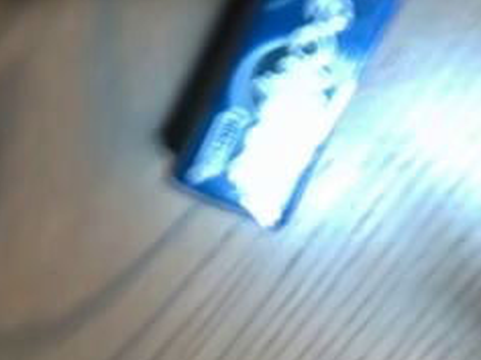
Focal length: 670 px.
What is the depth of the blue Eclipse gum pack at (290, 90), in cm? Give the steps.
Real size: about 3.5 cm
Endpoints: (231, 61), (339, 114)
Size in the image = sqrt((339 - 231)^2 + (114 - 61)^2) = 120 px
Distance = focal length * real size / size in the image = 670 * 3.5 / 120 = 19.5 cm
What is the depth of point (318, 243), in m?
0.226
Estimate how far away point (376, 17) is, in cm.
18.4
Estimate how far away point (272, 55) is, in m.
0.185
